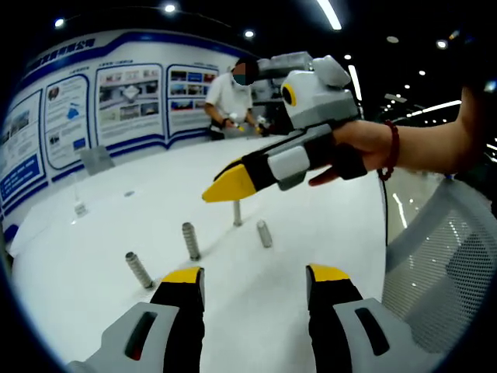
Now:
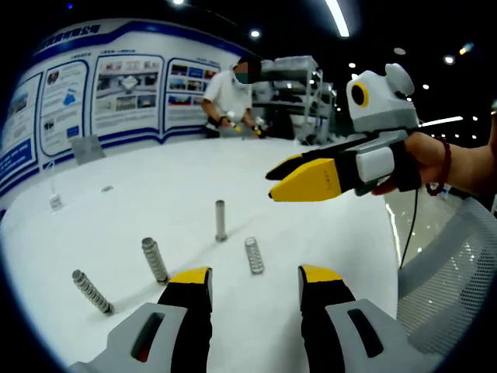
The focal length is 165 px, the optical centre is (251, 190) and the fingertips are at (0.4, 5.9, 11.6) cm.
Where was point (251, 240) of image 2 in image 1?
[261, 223]
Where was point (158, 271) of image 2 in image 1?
[192, 249]
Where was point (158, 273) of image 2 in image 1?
[192, 250]
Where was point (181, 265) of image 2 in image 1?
[206, 247]
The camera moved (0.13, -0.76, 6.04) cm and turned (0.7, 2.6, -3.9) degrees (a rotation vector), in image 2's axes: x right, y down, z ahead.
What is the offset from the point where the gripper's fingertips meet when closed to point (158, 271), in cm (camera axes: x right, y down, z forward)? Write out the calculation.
Same point in image 1: (192, 249)
Lens distortion: too large to triangulate
Estimated depth: about 13.0 cm
Right of the camera: about -9.3 cm
Down from the camera: about 8.1 cm
From the fingertips = (right, down, depth) - fingertips = (-9.3, 8.1, 13.0) - (0.4, 5.9, 11.6) = (-9.7, 2.2, 1.4) cm
Would the fingertips close on that exact spot? no
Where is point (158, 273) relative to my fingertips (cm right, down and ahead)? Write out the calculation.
Same point in image 1: (192, 250)
Lens distortion: too large to triangulate
Estimated depth: about 13.0 cm
Right of the camera: about -9.4 cm
Down from the camera: about 8.3 cm
From the fingertips = (right, down, depth) - fingertips = (-9.4, 8.3, 13.0) - (0.4, 5.9, 11.6) = (-9.8, 2.4, 1.4) cm
Would the fingertips close on that exact spot? no
